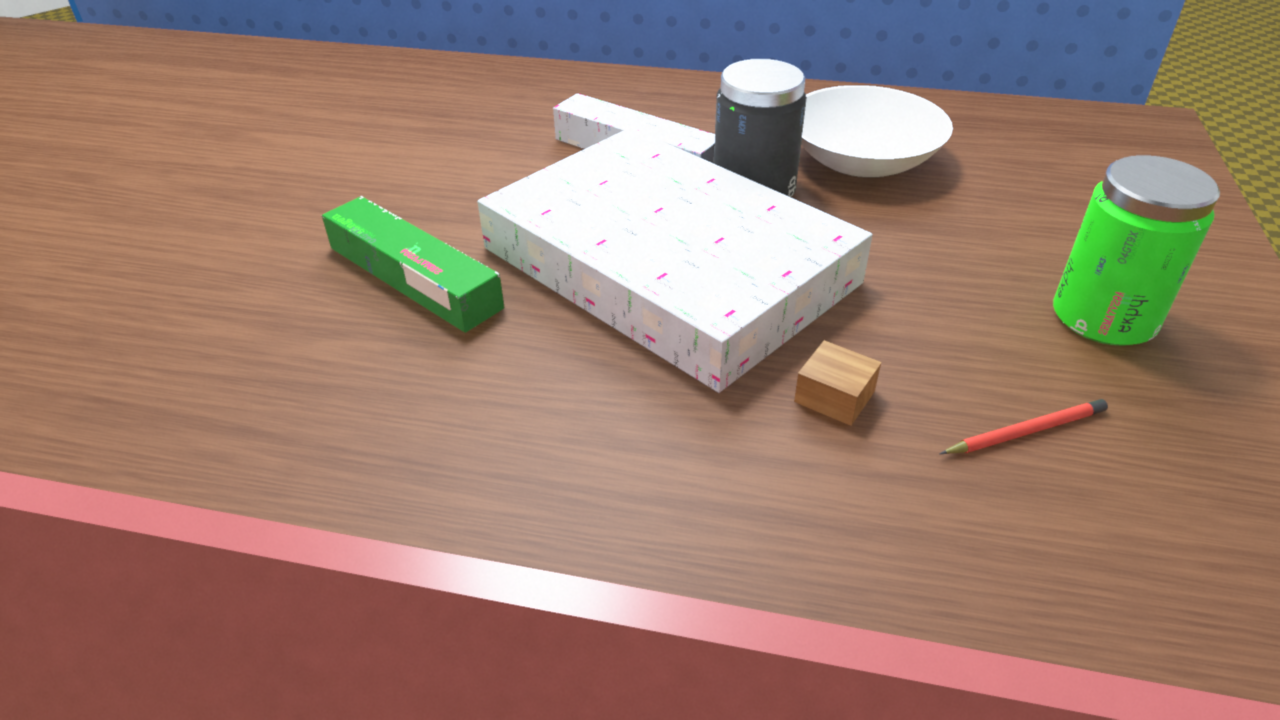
**Question:** Say the depth of the box near 676,252. I need it in cm. Reply in plain English.
**Answer:** About 71.2cm.

**Question:** For the log: distance between the surface at 913,123 and the box near 676,252? I need it in cm. Reply in plain English.
**Answer:** Around 38.6cm.

**Question:** What depth would a depth sensor at the camera report for the surface at 1118,54? I need it in cm. Reply in plain English.
**Answer:** Its depth is about 116.8cm.

**Question:** Need depth of the surface at 774,234 from the camera. I need it in cm. Reply in plain English.
**Answer:** It's roughly 73.0cm from the lens.

**Question:** How far away from the viewer does the jar near 1135,248 sit? I need it in cm. Reply in plain English.
**Answer:** It's 63.6cm away.

**Question:** Give me the depth of the block near 837,382. I need it in cm. Reply in plain English.
**Answer:** The camera is 62.5cm from the block near 837,382.

**Question:** depth from camera for the bowl near 872,130
I need it in cm. Reply in plain English.
**Answer:** I'd say 96.0cm.

**Question:** what depth is the surface at 673,708 at
I need it in cm. Reply in plain English.
**Answer:** It's about 42.5cm away.

